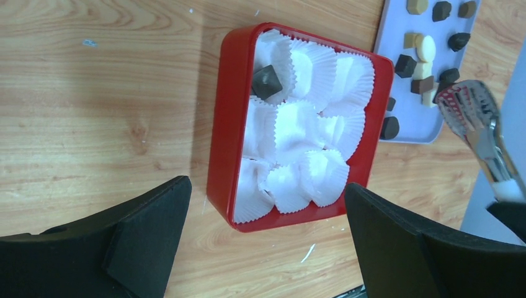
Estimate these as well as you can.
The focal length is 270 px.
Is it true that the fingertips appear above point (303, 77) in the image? no
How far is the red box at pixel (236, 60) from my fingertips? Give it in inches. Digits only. 4.6
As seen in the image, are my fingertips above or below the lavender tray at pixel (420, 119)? below
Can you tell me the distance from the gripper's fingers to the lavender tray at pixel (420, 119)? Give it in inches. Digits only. 16.1
